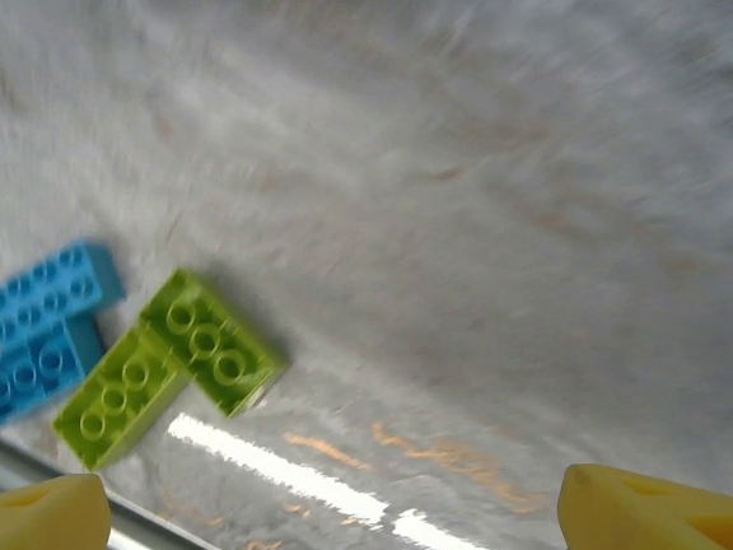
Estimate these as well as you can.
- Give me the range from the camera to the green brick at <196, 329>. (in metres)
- Depth: 0.217 metres.
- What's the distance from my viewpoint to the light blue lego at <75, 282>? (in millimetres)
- Close to 234 millimetres.
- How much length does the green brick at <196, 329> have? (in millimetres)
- It comes to about 64 millimetres.
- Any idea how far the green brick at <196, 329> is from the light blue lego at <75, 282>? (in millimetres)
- About 68 millimetres apart.
